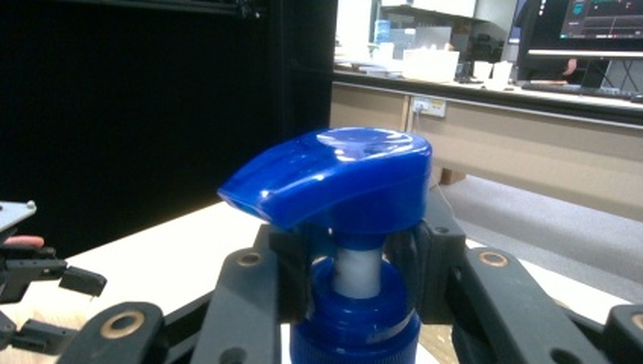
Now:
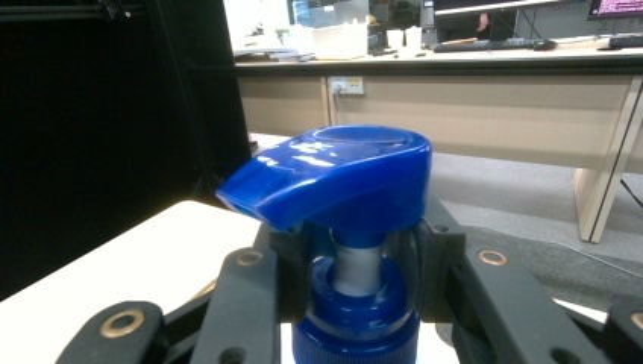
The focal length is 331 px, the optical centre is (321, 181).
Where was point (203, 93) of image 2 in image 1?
[300, 91]
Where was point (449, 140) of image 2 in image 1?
[523, 175]
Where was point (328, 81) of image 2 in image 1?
[411, 99]
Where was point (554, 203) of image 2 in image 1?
[623, 261]
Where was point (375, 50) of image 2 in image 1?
[461, 78]
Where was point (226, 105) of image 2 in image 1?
[317, 105]
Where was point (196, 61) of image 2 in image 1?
[300, 62]
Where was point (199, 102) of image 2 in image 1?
[294, 98]
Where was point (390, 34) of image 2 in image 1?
[478, 65]
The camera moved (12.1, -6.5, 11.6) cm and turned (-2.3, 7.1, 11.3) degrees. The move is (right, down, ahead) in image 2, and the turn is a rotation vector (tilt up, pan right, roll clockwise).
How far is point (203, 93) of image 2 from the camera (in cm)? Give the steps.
In image 1: (300, 91)
Lens distortion: small
Without the rotation = (300, 91) rotated by (2.3, -7.1, -11.3) degrees = (239, 85)
Parallax in x = 239 − 203 = 36 px
Pixels from centre = 239 − 321 = -82 px
Depth = (focal length × move right − pixels from centre × move ahead) / parallax = (331 × 12.1 − (-82) × 11.6) / 36 = (4005.1 − (-951.2)) / 36 = 4956.3 / 36 = 137.7 cm
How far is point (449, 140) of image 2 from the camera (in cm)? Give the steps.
In image 1: (523, 175)
Lens distortion: small
Without the rotation = (523, 175) rotated by (2.3, -7.1, -11.3) degrees = (465, 129)
Parallax in x = 465 − 449 = 16 px
Pixels from centre = 465 − 321 = 144 px
Depth = (focal length × move right − pixels from centre × move ahead) / parallax = (331 × 12.1 − 144 × 11.6) / 16 = (4005.1 − 1670.4) / 16 = 2334.7 / 16 = 145.9 cm
